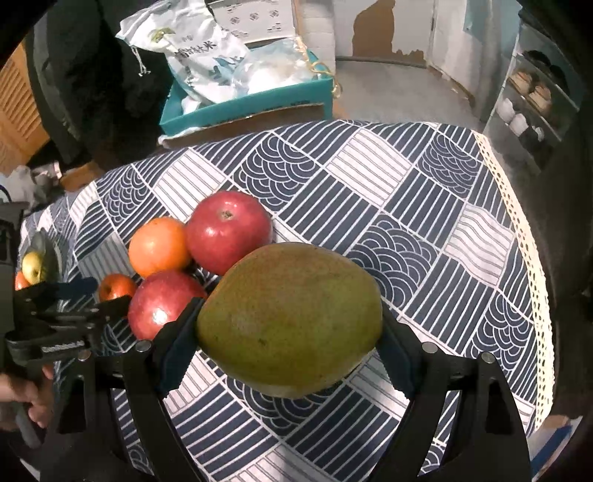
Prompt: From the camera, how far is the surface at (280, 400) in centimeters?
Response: 14.9

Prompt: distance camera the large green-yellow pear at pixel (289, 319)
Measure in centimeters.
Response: 7.8

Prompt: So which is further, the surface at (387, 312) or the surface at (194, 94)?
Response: surface at (194, 94)

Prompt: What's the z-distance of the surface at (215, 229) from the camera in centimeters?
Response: 15.8

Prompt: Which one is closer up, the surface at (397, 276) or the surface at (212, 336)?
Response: surface at (212, 336)

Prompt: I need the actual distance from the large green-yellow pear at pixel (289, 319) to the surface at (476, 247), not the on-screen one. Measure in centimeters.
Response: 20.8

